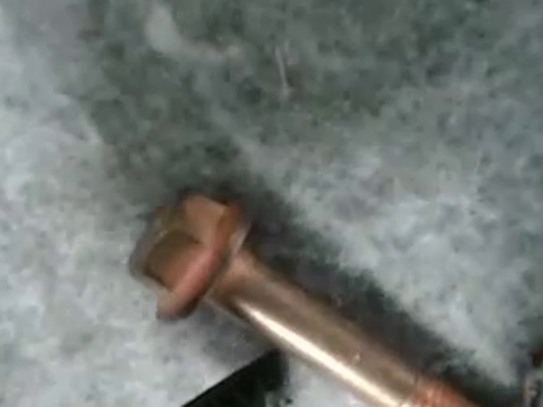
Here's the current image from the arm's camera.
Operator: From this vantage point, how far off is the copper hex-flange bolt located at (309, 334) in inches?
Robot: It's roughly 4.5 inches from the lens.
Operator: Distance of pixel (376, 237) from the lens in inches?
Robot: About 4.5 inches.
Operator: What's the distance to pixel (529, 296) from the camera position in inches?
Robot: Maybe 4.5 inches.
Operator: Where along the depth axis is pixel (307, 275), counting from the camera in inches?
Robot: The depth is 4.6 inches.
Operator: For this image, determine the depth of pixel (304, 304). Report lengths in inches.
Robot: It's 4.5 inches away.
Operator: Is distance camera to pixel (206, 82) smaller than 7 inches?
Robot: Yes.
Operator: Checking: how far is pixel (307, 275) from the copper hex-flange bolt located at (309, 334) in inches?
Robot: It comes to 0.4 inches.
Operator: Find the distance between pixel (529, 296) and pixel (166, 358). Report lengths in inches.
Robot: About 2.4 inches apart.
